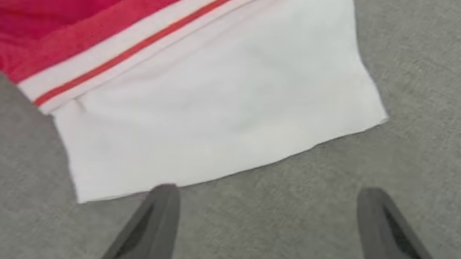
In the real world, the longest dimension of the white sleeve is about fourteen centimetres.
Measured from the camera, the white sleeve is twenty centimetres away.
